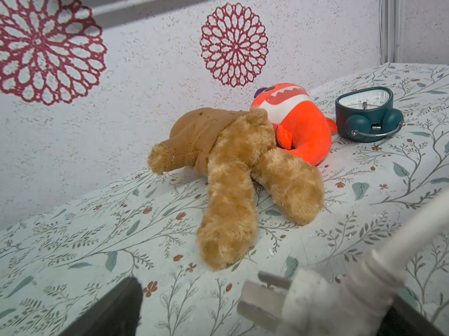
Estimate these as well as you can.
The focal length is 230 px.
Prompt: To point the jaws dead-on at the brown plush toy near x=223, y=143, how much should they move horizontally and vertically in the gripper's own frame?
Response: 0.040 m to the left, 0.023 m down

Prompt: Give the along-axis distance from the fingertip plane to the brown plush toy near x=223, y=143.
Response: 0.192 m

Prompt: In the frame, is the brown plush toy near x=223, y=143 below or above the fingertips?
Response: above

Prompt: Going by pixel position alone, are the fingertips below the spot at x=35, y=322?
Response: no

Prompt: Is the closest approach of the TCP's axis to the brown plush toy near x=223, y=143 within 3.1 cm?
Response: no

